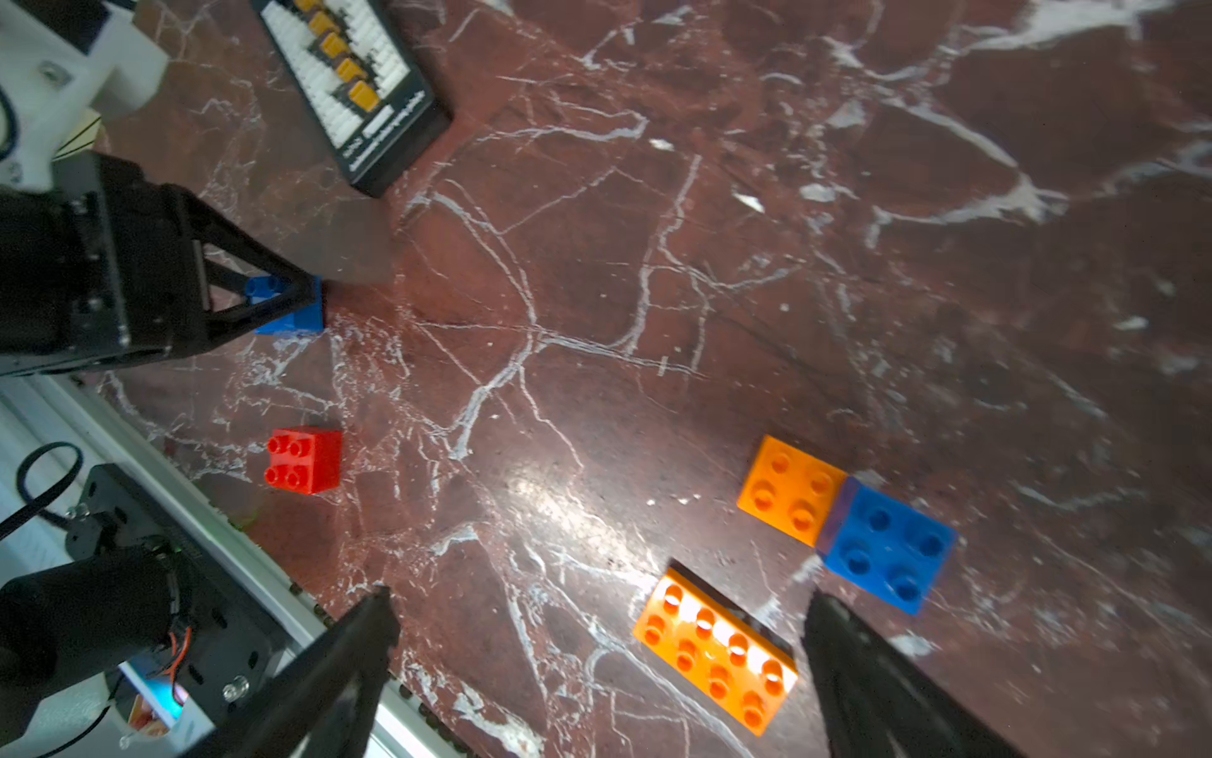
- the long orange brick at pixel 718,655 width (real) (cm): 3.4
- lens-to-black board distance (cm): 23.3
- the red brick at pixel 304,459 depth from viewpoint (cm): 23.9
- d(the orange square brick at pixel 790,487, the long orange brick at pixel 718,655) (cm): 7.6
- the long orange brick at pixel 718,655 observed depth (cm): 18.5
